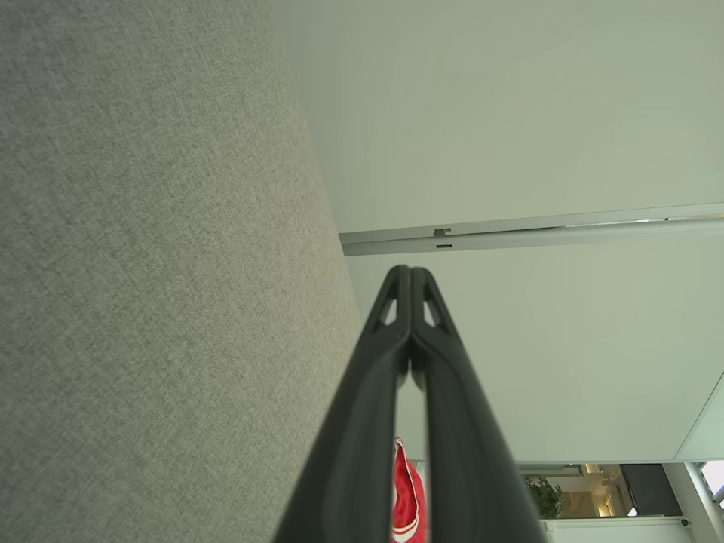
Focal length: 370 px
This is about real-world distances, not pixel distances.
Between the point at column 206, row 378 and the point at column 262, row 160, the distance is 0.151 metres.
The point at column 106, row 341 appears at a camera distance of 0.151 metres.
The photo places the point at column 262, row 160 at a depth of 0.269 metres.
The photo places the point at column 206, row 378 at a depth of 0.202 metres.
